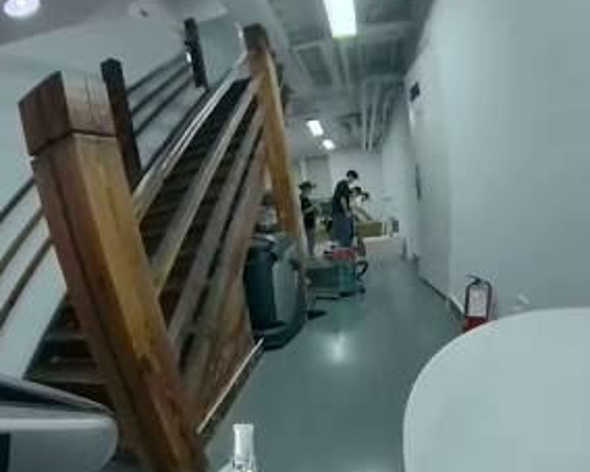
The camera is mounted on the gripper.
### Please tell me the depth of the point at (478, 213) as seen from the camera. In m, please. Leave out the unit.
1.939

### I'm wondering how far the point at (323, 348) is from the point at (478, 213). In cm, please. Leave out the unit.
131.5

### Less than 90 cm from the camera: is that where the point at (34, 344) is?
no

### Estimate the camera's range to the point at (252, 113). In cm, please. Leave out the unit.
243.6

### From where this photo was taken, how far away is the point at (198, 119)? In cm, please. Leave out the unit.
139.1

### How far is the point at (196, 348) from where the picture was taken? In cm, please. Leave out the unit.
127.9

